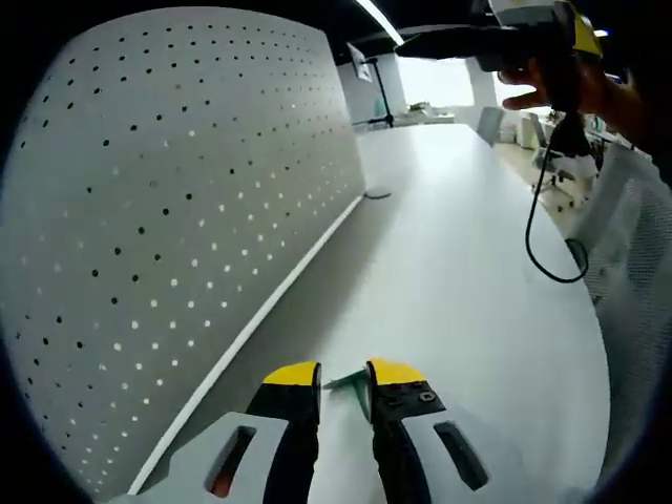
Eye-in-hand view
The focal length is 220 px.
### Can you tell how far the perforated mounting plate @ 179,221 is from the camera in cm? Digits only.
14.5

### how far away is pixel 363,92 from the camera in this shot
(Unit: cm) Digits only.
365.2

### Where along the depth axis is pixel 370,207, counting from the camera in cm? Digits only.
40.0

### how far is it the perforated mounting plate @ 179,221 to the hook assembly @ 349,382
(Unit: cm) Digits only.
18.4

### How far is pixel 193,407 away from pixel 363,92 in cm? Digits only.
501.8

